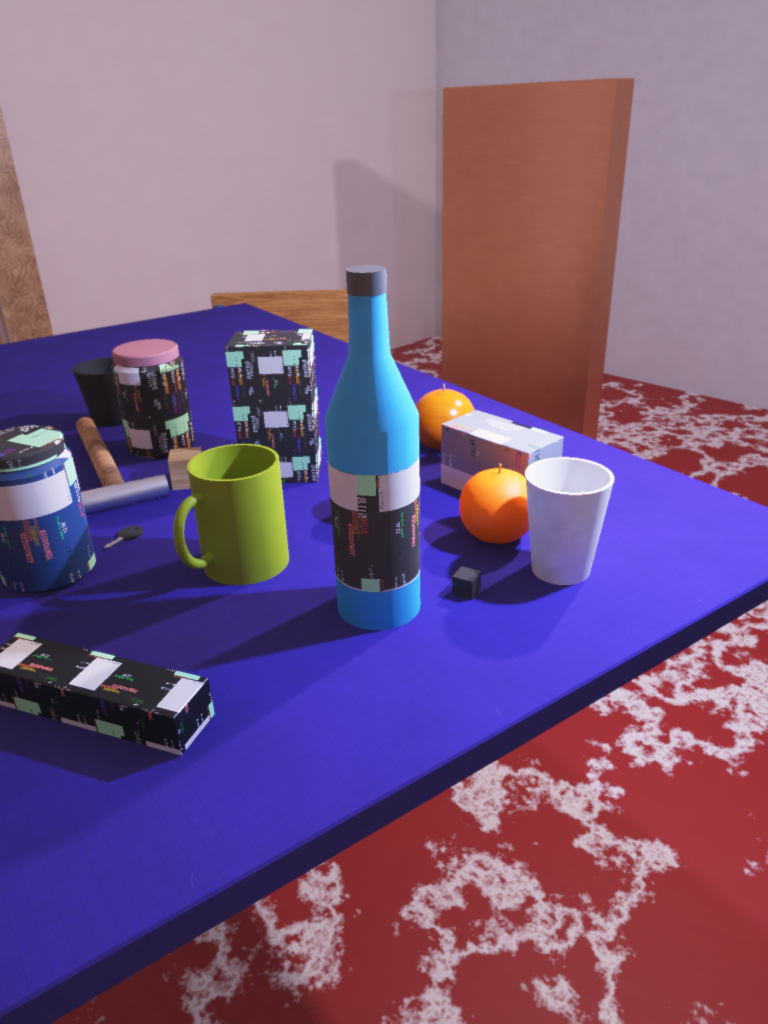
Is the box at (277, 398) less than 90 in out from the lens?
Answer: Yes
Is the bottle at (373, 469) less than 12 in out from the lens?
Answer: No
Is the cup at (565, 516) less than 20 in out from the lens?
Answer: No
Is the hammer at (111, 477) less than 61 in out from the lens?
Answer: Yes
Is the spot at (190, 126) less than 60 in out from the lens?
Answer: No
Is the spot at (228, 446) less than 50 in out from the lens?
Answer: Yes
What is the depth value of the spot at (736, 57)?
Answer: 125.2 in
Which of the spot at (157, 344) and the spot at (419, 1022) is at the front, depth-wise?
Answer: The spot at (157, 344)
